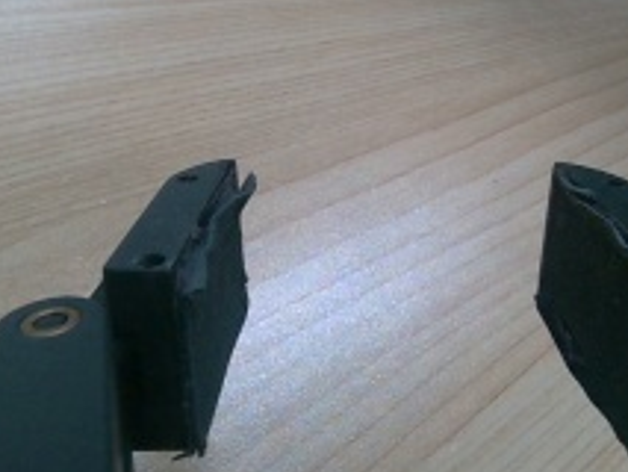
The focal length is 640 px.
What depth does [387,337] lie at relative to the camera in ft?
0.508

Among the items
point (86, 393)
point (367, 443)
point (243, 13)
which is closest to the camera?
point (86, 393)

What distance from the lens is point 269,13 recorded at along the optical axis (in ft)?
0.697

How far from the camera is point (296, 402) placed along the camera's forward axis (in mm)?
140

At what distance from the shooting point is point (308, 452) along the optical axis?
135 millimetres

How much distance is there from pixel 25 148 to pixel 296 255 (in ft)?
0.231

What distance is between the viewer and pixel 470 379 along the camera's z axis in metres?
0.154

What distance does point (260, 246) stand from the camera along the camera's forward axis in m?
0.160

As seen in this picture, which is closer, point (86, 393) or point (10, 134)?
point (86, 393)

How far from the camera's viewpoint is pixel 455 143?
20.1cm

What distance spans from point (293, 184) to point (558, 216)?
88 mm

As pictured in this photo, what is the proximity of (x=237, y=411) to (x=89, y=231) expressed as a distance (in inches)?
2.12

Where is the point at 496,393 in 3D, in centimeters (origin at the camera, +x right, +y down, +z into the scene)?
(4.4, 3.8, 15.4)

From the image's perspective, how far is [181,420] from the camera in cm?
8.2

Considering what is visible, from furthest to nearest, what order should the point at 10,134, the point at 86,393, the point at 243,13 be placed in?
the point at 243,13
the point at 10,134
the point at 86,393

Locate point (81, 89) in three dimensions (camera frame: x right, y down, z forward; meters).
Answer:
(-0.062, -0.039, 0.173)

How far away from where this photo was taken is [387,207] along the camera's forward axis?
17.8cm

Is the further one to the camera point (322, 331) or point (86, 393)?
point (322, 331)

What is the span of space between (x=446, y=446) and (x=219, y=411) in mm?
51

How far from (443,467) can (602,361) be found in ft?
0.204

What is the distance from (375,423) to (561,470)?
0.151ft

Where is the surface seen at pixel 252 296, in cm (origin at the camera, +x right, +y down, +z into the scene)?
(-1.4, 1.4, 15.2)

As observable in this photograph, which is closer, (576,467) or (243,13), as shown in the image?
(576,467)
